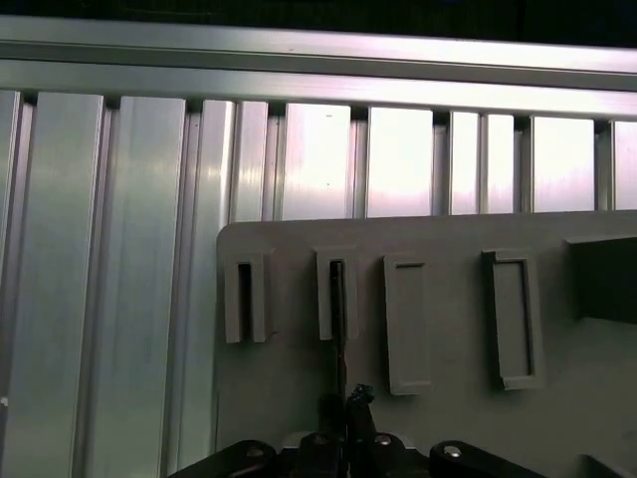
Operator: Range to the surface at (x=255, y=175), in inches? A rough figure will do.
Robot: 7 in
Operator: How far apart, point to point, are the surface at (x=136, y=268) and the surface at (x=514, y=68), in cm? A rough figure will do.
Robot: 20 cm
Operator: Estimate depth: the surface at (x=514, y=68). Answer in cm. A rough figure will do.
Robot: 19 cm
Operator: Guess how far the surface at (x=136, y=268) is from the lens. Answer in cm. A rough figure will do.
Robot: 18 cm
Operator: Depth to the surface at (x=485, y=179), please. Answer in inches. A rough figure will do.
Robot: 7 in
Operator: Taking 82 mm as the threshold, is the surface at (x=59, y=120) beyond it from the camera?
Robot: yes
